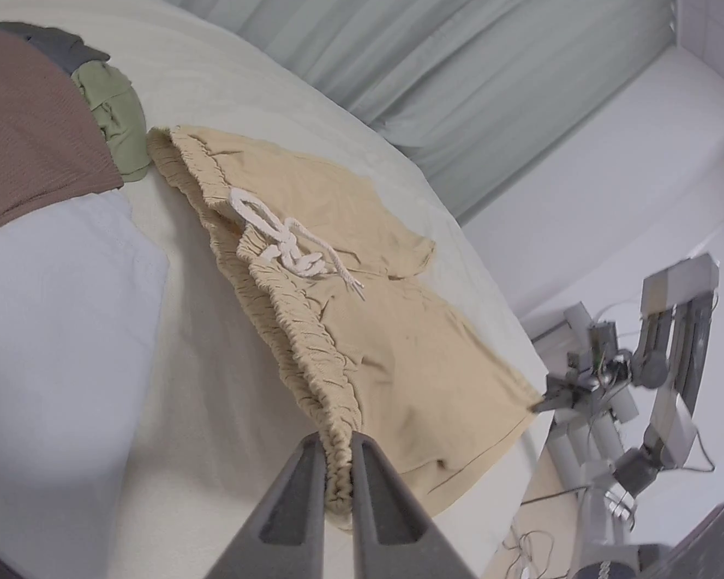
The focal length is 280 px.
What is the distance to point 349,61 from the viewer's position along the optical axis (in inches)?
40.83

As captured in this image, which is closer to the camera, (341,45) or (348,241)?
(348,241)

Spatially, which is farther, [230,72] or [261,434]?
[230,72]

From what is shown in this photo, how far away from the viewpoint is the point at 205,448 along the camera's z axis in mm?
126

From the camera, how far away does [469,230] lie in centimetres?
222.7

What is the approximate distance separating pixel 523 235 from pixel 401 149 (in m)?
1.209

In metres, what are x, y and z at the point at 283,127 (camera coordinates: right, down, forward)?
(-0.140, -0.300, 0.465)

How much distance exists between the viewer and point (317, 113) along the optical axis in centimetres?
74.1

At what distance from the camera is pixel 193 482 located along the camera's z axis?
0.110m

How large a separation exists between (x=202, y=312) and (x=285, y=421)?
9.3cm

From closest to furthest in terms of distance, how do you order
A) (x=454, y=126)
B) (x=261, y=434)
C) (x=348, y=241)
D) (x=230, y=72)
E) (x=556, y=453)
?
1. (x=261, y=434)
2. (x=348, y=241)
3. (x=230, y=72)
4. (x=454, y=126)
5. (x=556, y=453)

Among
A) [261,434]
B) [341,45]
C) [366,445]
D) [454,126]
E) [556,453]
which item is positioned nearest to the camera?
[366,445]

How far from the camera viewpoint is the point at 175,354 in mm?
145

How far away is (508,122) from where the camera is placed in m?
1.507

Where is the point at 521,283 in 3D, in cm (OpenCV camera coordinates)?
(125.7, -4.9, 208.3)

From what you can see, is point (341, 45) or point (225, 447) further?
point (341, 45)

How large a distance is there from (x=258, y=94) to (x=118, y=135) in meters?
0.440

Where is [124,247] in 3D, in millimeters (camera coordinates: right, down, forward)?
(-139, -25, 131)

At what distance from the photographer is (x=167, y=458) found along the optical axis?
0.109m

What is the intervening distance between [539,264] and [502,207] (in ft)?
1.700

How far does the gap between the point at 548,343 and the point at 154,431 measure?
2776 mm

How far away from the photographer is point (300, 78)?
1002 mm

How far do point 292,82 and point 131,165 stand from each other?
87.1cm
